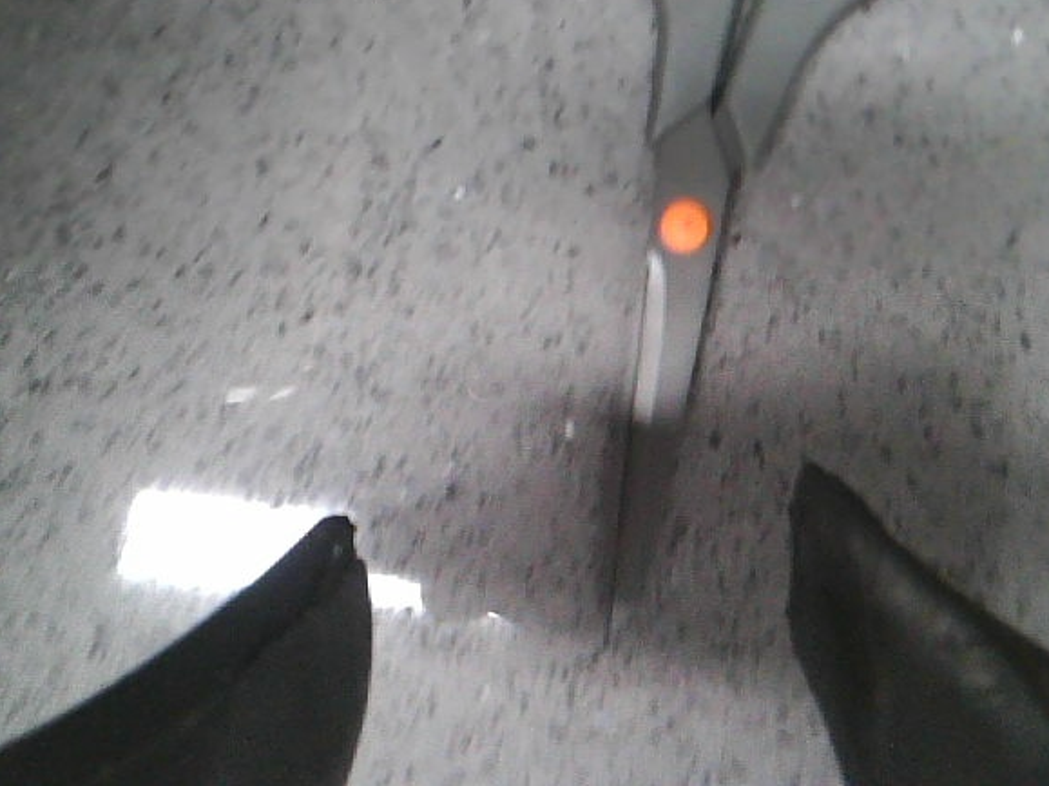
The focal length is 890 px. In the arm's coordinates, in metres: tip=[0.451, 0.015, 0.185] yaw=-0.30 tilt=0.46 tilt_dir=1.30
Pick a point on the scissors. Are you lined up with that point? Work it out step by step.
Scissors: pixel (729, 69)
Where the gripper would land: (594, 520)
Gap right in the picture: about 0.029 m
Gap up in the picture: about 0.091 m
Picture right, in the arm's axes = (cos(yaw), sin(yaw)) = (cos(-0.30), sin(-0.30)) = (0.955, -0.296)
Picture up, in the arm's axes = (-sin(yaw), cos(yaw)) = (0.296, 0.955)
Move = gap right * picture right + gap up * picture up = 0.029 * (0.955, -0.296) + 0.091 * (0.296, 0.955) = (0.055, 0.078) m
Target = tip + move = (0.451, 0.015) + (0.055, 0.078) = (0.506, 0.093) m
Distance to move = sqrt(0.055^2 + 0.078^2) = 0.095 m
Lined up (within 0.02 m)? 0.095 >= 0.02, so no
